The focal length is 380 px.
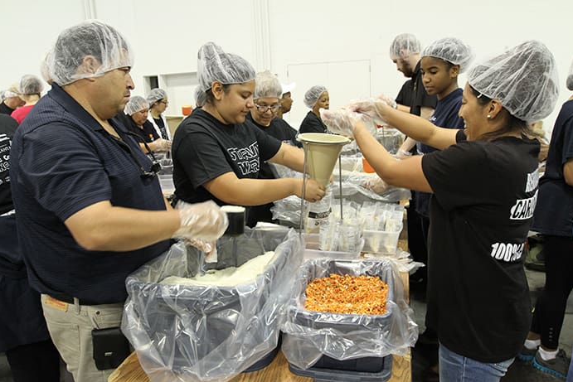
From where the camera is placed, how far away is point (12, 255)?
1.57m

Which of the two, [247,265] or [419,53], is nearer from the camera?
[247,265]

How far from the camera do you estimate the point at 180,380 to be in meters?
0.93

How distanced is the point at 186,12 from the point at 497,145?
20.4 feet

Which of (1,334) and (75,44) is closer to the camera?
(75,44)

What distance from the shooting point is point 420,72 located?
3.03 m

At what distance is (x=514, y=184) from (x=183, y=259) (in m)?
1.00

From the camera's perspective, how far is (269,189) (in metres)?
1.45

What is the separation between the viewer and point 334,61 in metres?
5.66

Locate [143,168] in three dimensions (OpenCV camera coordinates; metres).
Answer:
(-0.42, -0.07, 1.12)

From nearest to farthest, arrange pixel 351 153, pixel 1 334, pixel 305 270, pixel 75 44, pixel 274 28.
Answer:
pixel 75 44, pixel 305 270, pixel 1 334, pixel 351 153, pixel 274 28

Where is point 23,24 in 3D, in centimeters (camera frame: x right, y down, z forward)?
(-432, -274, 618)

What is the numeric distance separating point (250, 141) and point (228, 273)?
639 millimetres

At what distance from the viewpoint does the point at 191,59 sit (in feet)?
20.6

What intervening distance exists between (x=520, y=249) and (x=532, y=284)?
8.17ft

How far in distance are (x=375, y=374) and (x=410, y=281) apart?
7.72ft

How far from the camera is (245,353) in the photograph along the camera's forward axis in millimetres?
914

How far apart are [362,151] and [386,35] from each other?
4694mm

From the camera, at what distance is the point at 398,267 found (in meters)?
1.52

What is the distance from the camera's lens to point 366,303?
42.2 inches

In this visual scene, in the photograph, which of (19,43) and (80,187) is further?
(19,43)

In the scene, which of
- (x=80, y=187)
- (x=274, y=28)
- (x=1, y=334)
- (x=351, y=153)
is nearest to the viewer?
(x=80, y=187)

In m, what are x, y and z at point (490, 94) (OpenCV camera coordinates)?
(0.58, -0.27, 1.06)
